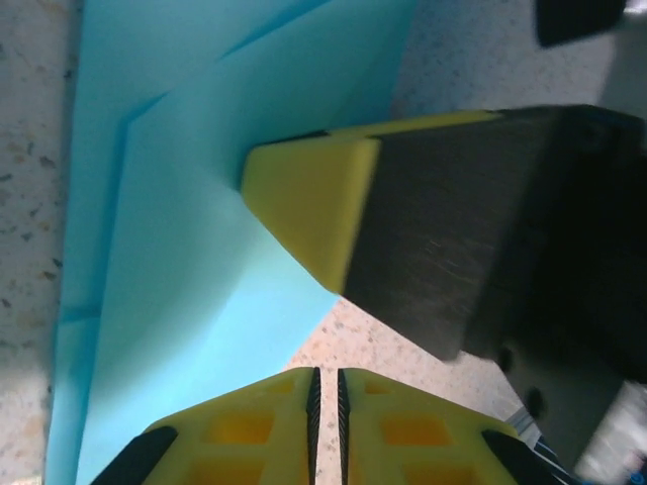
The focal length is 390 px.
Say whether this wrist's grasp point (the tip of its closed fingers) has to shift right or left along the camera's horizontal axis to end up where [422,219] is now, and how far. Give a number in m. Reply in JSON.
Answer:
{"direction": "right", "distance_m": 0.019}

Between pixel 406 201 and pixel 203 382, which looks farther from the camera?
pixel 203 382

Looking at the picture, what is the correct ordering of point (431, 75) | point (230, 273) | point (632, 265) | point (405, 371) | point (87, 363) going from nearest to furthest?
1. point (632, 265)
2. point (87, 363)
3. point (230, 273)
4. point (431, 75)
5. point (405, 371)

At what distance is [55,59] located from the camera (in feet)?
0.23

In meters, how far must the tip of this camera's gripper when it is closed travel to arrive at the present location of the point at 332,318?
0.06

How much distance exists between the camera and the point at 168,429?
6.2 centimetres

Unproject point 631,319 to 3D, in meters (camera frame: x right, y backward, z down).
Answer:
(0.057, -0.072, 0.014)

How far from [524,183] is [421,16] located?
8.6 cm

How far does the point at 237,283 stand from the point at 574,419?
8.9 centimetres

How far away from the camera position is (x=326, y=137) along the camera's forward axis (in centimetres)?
9.3

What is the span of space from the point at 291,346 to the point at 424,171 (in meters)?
0.09

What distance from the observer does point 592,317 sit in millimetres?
80

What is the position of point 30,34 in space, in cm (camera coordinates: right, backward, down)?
(-5.1, -6.8, -3.6)

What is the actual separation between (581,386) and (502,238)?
3.3 centimetres

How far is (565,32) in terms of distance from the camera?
110mm

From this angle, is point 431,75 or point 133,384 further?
point 431,75

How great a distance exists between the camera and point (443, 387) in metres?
0.27

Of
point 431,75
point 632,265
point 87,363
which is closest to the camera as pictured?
point 632,265

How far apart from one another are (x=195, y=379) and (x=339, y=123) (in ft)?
0.30

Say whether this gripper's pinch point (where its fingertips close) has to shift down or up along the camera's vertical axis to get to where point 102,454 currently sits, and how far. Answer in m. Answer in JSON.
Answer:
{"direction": "down", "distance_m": 0.023}

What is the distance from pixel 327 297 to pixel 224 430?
3.26 inches

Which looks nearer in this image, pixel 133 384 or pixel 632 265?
pixel 632 265

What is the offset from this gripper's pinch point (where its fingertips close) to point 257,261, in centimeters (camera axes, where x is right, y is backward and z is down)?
(-2.1, -2.7, -2.8)

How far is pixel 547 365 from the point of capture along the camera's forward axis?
0.285 feet

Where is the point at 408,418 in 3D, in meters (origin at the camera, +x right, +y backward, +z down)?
(0.015, -0.069, 0.031)

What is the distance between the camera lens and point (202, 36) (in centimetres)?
8.8

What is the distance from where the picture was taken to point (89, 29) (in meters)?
0.07
